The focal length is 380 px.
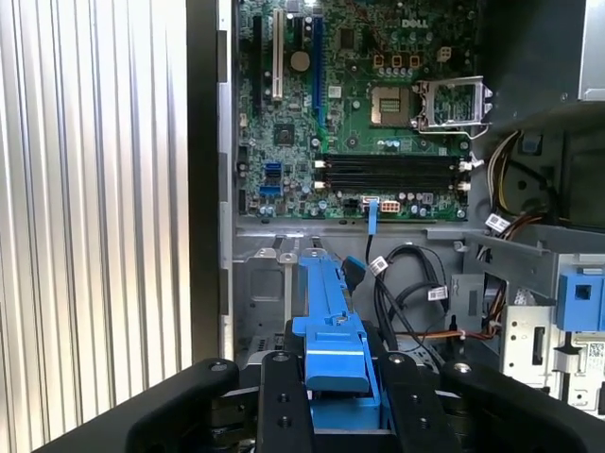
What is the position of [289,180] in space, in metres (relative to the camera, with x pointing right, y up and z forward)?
(-0.014, 0.053, 0.393)

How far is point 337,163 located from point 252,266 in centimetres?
14.5

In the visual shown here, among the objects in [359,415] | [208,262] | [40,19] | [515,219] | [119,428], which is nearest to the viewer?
[119,428]

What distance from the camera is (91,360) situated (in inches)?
16.94

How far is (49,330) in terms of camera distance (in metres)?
0.43

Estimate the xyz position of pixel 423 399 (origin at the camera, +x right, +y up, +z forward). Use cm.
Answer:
(3.0, -4.2, 9.3)

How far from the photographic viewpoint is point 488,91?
360 millimetres

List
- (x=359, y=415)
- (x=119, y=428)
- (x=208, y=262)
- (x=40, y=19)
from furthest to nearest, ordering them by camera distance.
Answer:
(x=40, y=19), (x=208, y=262), (x=359, y=415), (x=119, y=428)

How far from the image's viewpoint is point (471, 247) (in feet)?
1.29

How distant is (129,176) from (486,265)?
0.38 m

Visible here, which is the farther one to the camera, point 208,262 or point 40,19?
point 40,19

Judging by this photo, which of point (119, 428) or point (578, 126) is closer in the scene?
point (119, 428)

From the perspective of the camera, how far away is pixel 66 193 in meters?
0.41

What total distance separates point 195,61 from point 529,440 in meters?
0.24

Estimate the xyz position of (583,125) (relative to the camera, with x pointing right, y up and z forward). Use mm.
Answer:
(273, 102, 359)

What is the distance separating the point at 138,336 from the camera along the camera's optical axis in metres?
0.43

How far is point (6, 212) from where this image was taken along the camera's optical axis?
16.39 inches

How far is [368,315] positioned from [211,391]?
0.34 metres

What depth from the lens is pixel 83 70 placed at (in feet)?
1.30

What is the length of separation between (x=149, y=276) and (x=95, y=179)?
0.403 feet

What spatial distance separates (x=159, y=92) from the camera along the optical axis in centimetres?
39.9

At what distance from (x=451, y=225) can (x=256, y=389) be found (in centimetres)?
35.5

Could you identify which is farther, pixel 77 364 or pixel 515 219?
pixel 77 364
